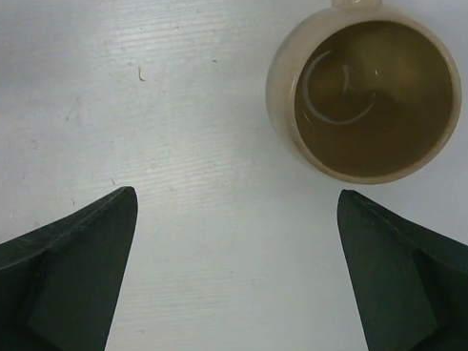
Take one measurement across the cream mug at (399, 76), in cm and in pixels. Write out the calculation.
True size ≈ 9.0 cm
Endpoints: (301, 23), (458, 109)
Size in the image = √((458 − 301)² + (109 − 23)²) = 179 px
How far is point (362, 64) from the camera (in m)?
0.252
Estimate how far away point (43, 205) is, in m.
0.298
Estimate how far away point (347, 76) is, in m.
0.257
